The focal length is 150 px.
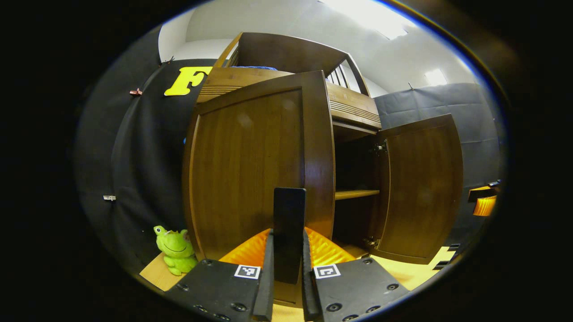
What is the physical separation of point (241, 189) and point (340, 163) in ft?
1.757

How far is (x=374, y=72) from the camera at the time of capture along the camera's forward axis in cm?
165.8

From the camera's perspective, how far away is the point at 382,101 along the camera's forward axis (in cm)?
112.2

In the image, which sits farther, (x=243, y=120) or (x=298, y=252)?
(x=243, y=120)

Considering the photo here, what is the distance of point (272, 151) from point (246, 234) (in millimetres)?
141

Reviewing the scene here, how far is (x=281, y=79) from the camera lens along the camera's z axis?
185 mm

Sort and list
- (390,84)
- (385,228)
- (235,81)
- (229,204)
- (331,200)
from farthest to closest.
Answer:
(390,84)
(385,228)
(235,81)
(229,204)
(331,200)

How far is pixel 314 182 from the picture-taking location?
15.6cm

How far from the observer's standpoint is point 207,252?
213 millimetres

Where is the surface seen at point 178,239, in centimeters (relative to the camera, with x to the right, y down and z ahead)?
(-34.5, 28.8, 30.8)

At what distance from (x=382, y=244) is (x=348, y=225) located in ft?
0.686

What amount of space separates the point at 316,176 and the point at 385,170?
0.370 metres

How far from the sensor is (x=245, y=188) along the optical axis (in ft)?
0.622

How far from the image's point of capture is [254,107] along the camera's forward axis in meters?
0.199

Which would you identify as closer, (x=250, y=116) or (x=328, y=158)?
(x=328, y=158)

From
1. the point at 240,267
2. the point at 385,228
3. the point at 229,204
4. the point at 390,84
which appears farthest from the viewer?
the point at 390,84

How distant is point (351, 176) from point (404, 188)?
254 millimetres

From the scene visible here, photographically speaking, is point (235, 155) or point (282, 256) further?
point (235, 155)

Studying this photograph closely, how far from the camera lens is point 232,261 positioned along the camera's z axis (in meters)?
0.074

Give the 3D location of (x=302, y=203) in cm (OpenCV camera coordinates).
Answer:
(1.7, 4.2, 12.4)

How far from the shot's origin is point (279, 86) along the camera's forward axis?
0.184 meters

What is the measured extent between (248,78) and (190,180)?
31.2 cm

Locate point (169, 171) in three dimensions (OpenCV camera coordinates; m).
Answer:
(-0.596, 0.055, 0.572)
